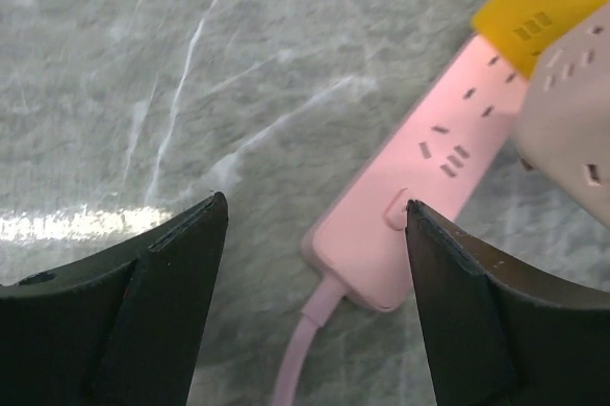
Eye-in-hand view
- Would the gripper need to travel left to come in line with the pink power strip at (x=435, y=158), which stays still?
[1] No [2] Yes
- [1] No
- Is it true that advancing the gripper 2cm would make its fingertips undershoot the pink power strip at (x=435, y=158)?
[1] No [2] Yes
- [2] Yes
